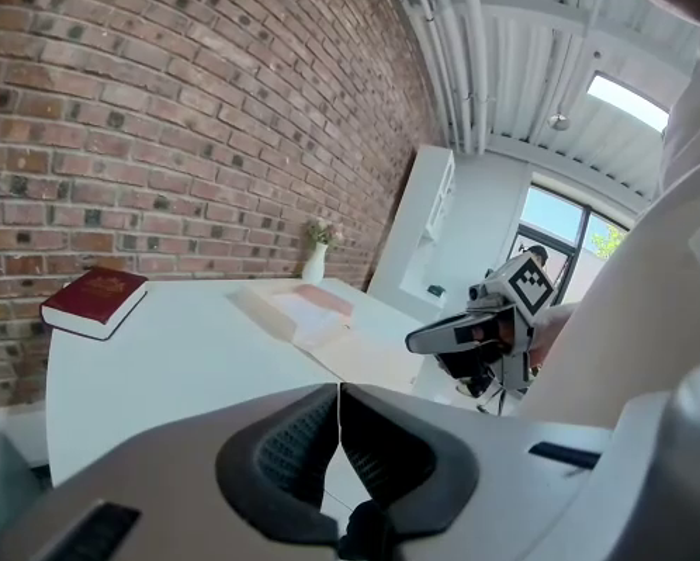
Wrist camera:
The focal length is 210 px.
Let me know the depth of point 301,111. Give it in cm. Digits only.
70.0

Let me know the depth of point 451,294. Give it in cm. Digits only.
276.3

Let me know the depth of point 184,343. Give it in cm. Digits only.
36.1

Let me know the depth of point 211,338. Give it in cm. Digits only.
41.5

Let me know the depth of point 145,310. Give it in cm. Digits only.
38.3

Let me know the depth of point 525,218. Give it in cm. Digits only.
278.6

